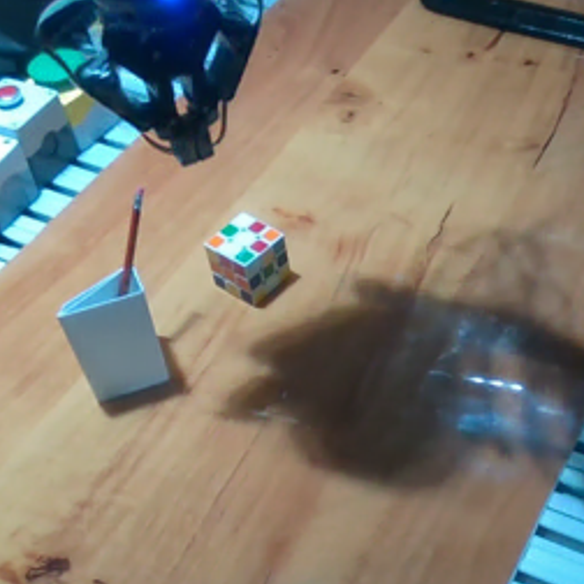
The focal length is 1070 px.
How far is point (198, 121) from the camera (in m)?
0.797
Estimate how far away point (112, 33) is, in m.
0.720
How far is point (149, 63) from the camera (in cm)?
73.6
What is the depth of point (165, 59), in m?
0.749
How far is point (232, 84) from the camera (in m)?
0.789
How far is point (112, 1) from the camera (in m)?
0.694
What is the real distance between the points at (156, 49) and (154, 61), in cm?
0.8
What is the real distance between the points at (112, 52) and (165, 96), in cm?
4.9
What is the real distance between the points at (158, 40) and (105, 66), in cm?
4.1
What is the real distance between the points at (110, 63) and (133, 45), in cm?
2.2
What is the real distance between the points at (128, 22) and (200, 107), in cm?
9.9
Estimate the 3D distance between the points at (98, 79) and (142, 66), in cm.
3.2
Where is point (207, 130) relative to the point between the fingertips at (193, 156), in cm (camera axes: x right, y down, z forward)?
1.4, -1.6, -1.7
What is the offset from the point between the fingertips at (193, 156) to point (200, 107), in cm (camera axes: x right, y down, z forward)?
1.3, -2.9, -4.0
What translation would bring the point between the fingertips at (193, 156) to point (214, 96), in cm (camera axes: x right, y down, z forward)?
2.3, -3.9, -3.4
